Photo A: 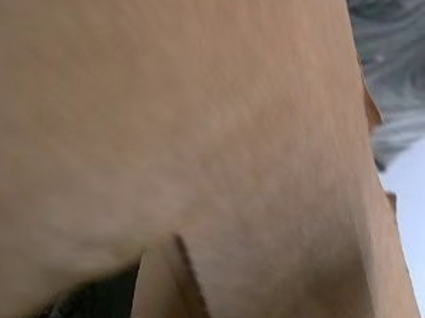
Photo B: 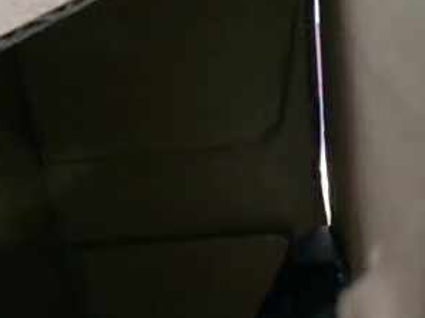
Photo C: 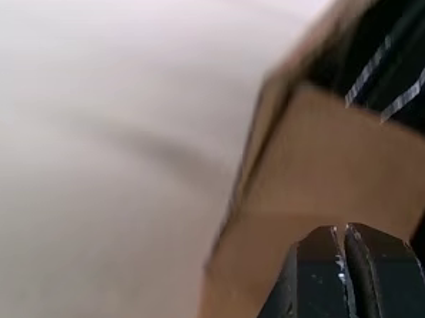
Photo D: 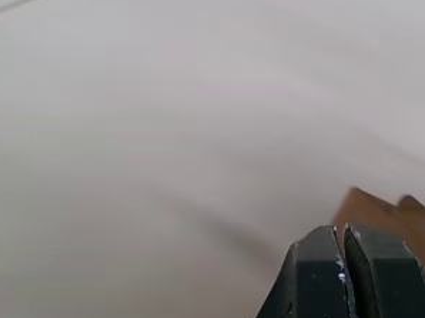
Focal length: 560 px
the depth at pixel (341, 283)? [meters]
About 0.070m from the camera.
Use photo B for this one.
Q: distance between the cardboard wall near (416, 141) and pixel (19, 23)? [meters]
That's roughly 0.040m.
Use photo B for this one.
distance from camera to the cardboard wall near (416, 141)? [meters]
I'd estimate 0.057m.
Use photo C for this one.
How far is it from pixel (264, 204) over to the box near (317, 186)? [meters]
The distance is about 0.011m.
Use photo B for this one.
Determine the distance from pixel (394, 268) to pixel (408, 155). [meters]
0.014m or so.
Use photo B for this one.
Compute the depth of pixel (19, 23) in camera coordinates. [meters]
It's roughly 0.053m from the lens.
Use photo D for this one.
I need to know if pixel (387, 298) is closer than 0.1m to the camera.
yes
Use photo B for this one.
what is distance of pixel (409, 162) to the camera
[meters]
0.059m, roughly.
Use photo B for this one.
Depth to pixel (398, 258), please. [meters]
Somewhere near 0.062m.
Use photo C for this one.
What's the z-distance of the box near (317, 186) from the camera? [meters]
0.106m, roughly.
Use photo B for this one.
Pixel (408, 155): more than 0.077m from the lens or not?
no
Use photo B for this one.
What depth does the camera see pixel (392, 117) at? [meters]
Its depth is about 0.064m.
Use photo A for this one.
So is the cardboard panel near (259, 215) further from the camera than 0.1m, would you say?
no
